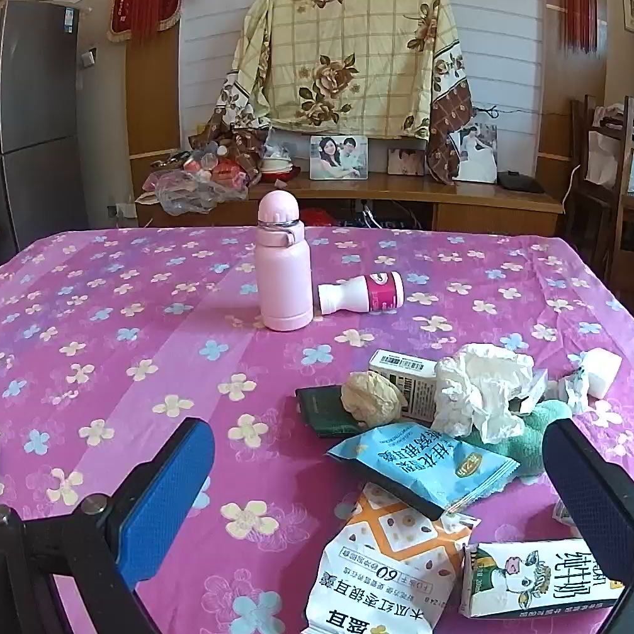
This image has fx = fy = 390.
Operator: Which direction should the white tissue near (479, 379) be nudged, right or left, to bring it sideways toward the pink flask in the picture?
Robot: Left.
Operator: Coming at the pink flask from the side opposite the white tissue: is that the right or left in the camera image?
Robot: Left.
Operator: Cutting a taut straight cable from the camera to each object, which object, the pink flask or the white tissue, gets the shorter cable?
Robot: The white tissue.
